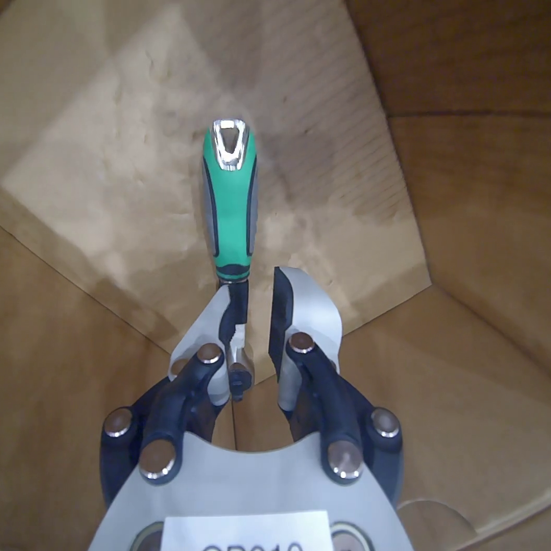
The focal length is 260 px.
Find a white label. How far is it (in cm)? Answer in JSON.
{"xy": [304, 530], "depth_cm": 5.5}
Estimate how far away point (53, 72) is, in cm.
11.1
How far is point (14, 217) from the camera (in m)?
0.142
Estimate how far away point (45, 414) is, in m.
0.114
